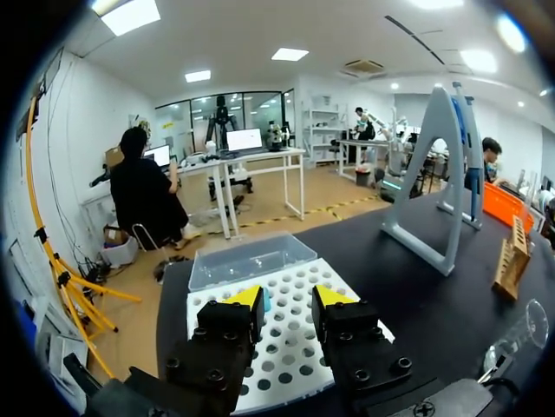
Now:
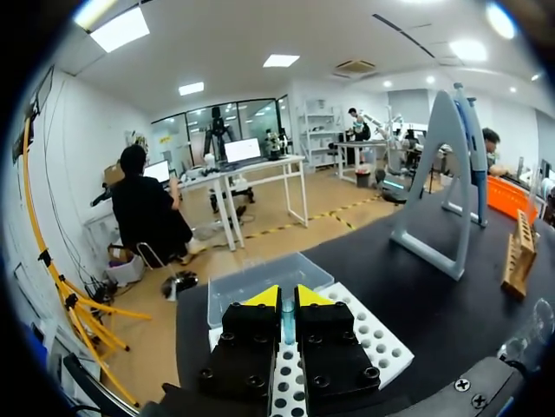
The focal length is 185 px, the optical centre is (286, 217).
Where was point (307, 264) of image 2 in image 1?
[294, 243]
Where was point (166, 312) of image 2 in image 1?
[155, 295]
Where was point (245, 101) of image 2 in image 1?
[251, 92]
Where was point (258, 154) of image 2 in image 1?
[260, 144]
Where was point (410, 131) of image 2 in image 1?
[414, 135]
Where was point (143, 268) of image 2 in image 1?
[137, 251]
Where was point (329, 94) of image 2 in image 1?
[335, 91]
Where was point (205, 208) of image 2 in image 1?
[203, 196]
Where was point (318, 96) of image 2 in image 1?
[324, 93]
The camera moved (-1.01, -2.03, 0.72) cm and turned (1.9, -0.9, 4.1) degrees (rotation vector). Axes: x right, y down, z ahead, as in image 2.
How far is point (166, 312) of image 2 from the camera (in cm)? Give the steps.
In image 1: (155, 295)
Lens distortion: too large to triangulate
Estimated depth ≈ 104.8 cm
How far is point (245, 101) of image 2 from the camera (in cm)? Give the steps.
In image 1: (251, 92)
Lens distortion: too large to triangulate
Estimated depth ≈ 478.0 cm
